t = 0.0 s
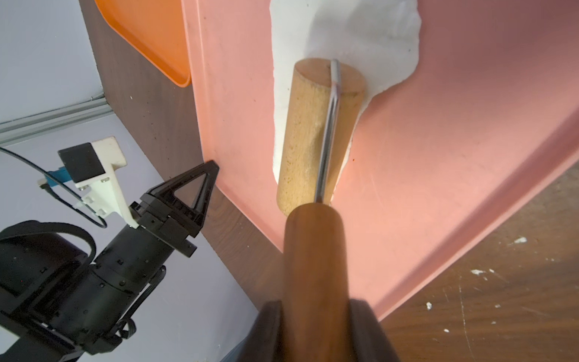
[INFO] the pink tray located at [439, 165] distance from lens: 14.0cm.
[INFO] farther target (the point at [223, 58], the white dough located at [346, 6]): The point at [223, 58].
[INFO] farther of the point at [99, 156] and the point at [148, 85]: The point at [148, 85].
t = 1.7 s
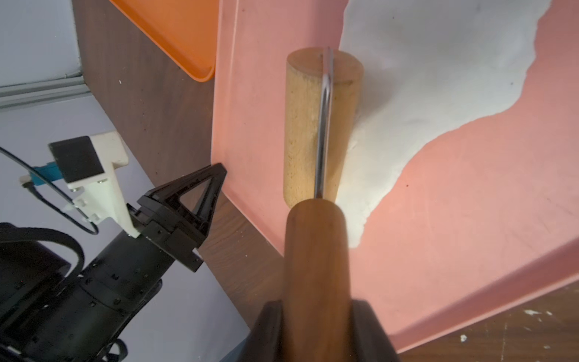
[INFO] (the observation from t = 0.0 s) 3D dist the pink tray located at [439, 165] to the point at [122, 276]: 29.9cm.
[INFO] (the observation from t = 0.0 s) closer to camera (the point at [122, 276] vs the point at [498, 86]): The point at [498, 86].
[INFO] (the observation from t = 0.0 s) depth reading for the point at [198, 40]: 22.9cm.
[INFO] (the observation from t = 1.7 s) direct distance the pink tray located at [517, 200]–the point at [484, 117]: 4.8cm.
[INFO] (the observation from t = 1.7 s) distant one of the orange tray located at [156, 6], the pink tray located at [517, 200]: The orange tray.
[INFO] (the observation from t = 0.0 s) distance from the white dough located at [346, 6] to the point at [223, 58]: 13.1cm.
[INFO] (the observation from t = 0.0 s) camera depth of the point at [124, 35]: 35.0cm.
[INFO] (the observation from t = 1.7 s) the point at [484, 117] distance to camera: 12.8cm.
